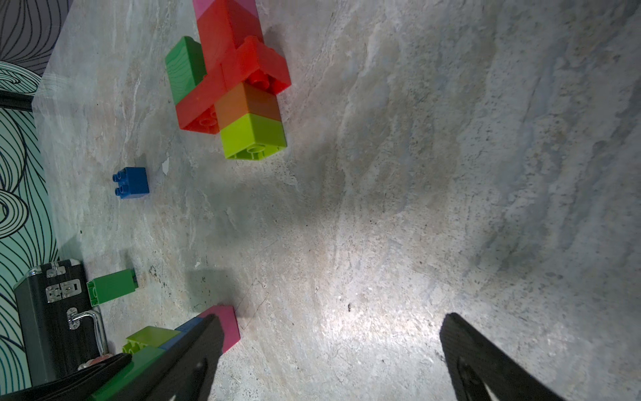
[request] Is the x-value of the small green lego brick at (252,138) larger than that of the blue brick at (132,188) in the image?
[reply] yes
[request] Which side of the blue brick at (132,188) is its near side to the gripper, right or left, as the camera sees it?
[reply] right
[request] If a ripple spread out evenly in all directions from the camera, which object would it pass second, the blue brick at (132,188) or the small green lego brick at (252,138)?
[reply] the blue brick
